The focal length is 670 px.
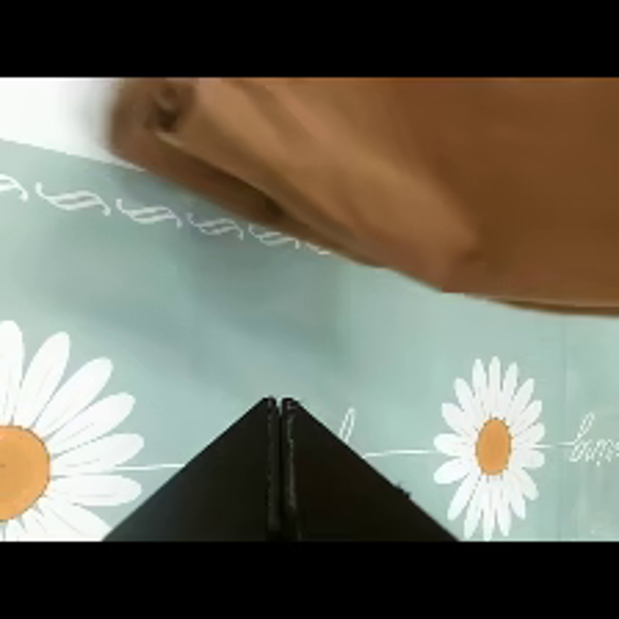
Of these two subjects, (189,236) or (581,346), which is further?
(581,346)

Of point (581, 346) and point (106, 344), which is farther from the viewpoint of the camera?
point (581, 346)

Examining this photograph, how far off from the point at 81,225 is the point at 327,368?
151 mm

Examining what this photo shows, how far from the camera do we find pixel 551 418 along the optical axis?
486 mm

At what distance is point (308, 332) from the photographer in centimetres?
35.6

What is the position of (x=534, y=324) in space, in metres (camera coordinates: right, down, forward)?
(0.176, 0.003, 0.475)

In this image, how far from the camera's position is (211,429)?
321mm

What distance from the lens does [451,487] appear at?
0.422 meters

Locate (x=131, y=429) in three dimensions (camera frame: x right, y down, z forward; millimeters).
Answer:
(-70, 49, 298)

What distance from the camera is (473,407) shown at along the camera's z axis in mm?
435

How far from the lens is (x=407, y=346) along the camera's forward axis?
40.0cm

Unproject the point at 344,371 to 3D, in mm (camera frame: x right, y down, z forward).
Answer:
(31, 29, 371)

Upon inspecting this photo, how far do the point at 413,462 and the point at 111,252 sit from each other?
0.221 m

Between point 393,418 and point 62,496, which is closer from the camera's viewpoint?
point 62,496

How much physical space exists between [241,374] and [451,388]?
157 mm

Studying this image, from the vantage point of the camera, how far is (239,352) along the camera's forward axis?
1.085 feet

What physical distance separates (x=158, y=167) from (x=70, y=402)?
11.2 centimetres

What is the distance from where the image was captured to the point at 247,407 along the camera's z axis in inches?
13.11

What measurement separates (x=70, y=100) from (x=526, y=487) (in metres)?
0.384

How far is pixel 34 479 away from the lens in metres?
0.273

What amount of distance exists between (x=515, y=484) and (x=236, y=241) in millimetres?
272
